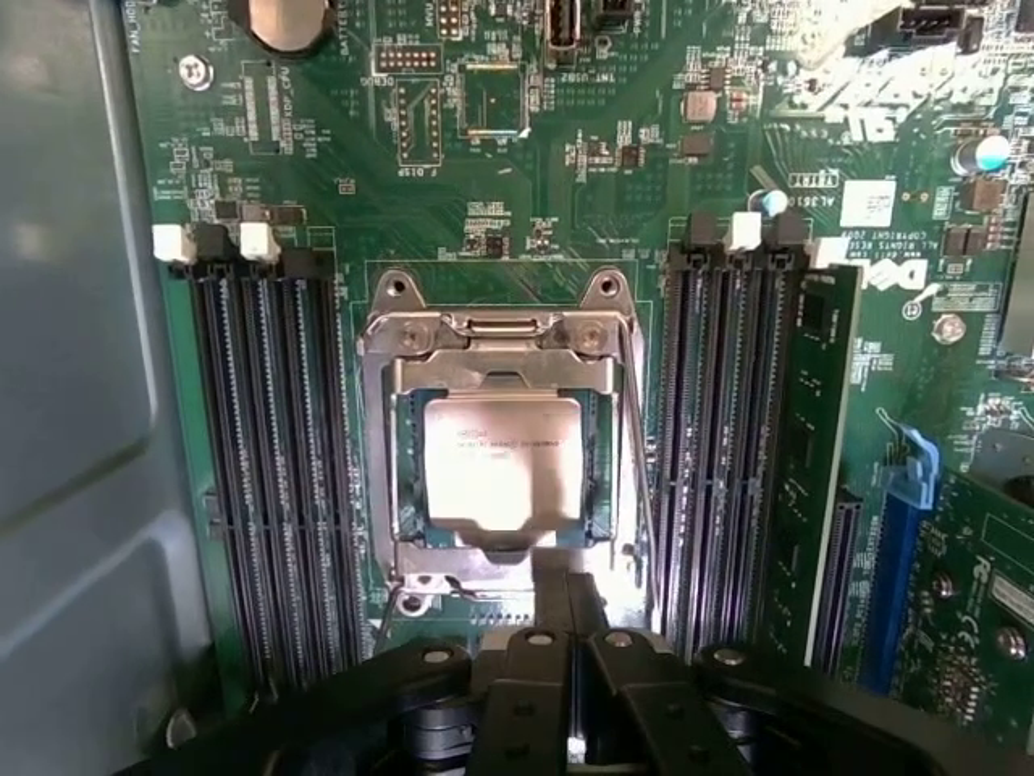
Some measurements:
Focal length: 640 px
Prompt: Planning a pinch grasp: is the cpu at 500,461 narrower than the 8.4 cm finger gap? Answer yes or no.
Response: yes

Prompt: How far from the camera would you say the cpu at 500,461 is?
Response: 17.3 cm

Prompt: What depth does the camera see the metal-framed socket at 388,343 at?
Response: 16.7 cm

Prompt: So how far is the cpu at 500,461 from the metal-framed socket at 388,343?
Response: 4.3 cm

